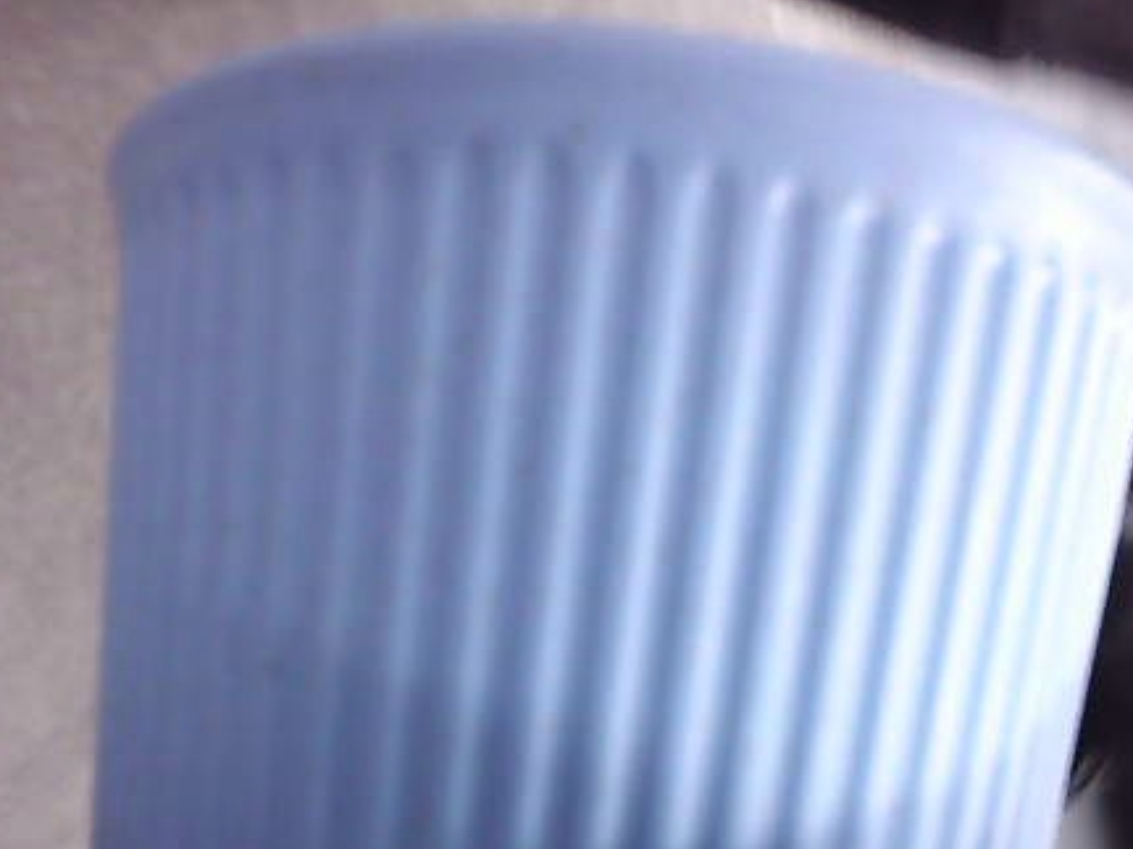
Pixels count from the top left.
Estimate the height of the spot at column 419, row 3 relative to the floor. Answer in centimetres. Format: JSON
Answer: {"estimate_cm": 0.0}
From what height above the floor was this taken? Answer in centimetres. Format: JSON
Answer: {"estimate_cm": 23.6}
